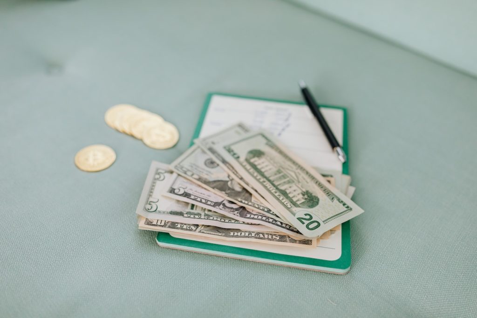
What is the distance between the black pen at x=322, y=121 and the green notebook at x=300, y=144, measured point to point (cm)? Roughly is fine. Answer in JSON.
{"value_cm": 3}

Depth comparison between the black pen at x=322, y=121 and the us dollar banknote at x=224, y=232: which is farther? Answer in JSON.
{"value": "black pen"}

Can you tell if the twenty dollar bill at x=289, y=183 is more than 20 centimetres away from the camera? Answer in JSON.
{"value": true}

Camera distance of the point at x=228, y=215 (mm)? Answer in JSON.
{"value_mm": 519}

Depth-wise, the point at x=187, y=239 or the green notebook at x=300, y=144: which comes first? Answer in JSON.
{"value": "point at x=187, y=239"}

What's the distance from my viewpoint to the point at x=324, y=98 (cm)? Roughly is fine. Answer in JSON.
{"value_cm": 65}

